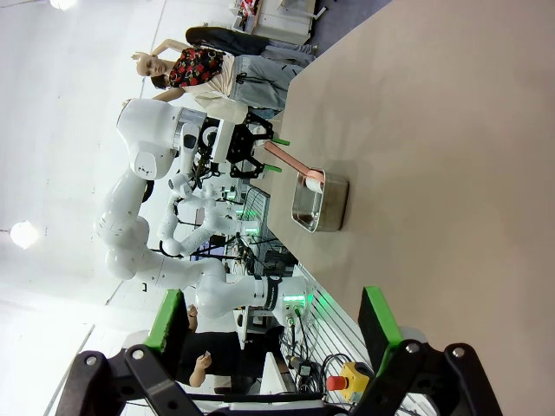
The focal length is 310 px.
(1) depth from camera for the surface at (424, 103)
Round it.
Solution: 16 inches.
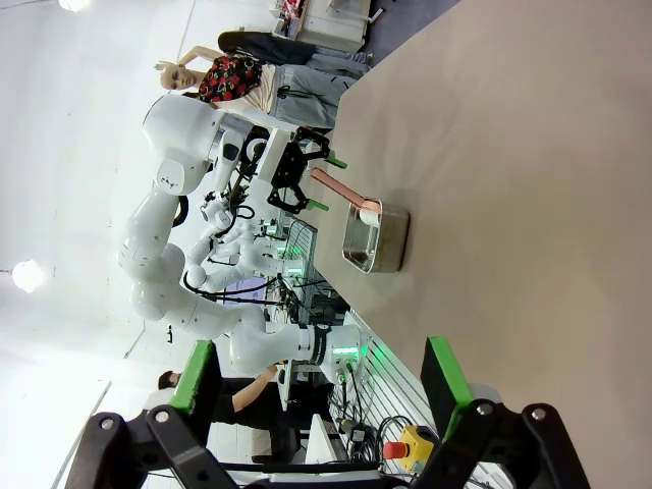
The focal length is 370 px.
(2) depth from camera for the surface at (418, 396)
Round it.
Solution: 30 inches.
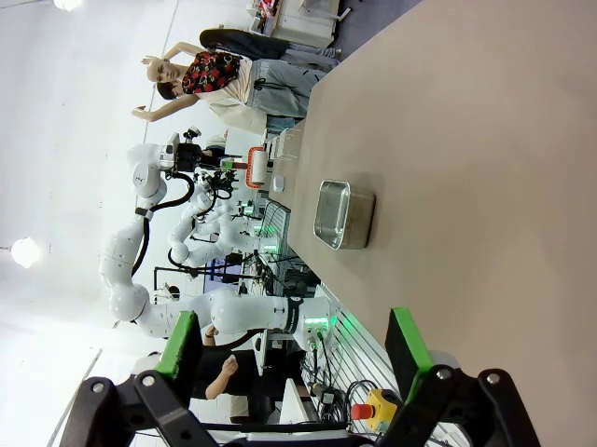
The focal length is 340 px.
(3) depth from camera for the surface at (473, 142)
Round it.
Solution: 14 inches.
